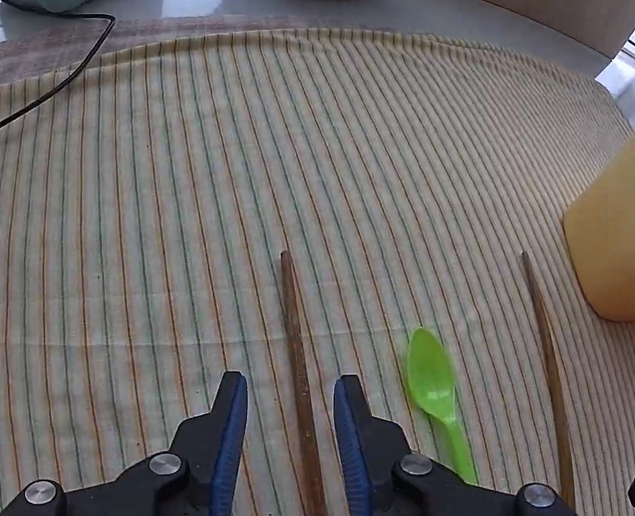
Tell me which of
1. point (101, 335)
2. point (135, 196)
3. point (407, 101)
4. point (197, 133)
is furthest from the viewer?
point (407, 101)

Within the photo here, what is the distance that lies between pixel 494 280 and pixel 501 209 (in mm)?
55

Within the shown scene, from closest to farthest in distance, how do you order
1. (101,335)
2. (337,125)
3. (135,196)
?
(101,335) → (135,196) → (337,125)

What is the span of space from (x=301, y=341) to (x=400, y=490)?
0.105m

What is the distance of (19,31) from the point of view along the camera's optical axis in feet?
0.722

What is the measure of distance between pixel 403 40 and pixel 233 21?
137 mm

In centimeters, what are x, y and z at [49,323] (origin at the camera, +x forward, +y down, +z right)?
(14.3, 2.6, -11.0)

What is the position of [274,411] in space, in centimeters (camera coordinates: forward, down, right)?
(15.5, 6.1, -1.7)

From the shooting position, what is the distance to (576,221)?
246mm

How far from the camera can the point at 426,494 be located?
0.065 m

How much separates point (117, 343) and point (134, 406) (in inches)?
1.04

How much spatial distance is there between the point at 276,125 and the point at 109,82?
0.105 meters

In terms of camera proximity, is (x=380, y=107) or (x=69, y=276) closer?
(x=69, y=276)

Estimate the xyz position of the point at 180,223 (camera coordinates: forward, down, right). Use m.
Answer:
(0.181, -0.016, -0.062)

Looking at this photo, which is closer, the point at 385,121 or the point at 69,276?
the point at 69,276

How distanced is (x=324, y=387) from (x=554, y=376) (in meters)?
0.135

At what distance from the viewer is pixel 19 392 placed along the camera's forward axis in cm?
12.6

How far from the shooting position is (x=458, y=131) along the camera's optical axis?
0.270 metres

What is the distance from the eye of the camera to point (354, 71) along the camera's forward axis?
0.878 ft

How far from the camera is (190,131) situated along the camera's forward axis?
0.676ft

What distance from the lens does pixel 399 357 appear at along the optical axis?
0.593 feet

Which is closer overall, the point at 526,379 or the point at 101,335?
the point at 101,335

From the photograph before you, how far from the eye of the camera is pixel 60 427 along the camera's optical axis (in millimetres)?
126
